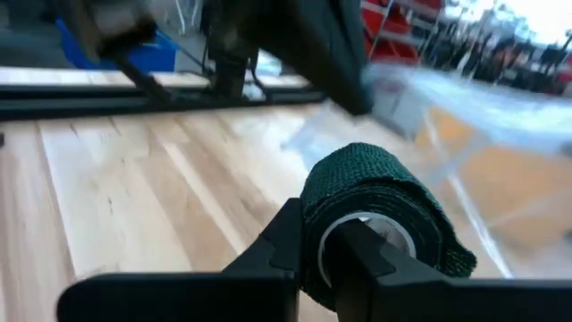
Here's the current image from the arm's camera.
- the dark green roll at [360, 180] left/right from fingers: Right by 0.5 in.
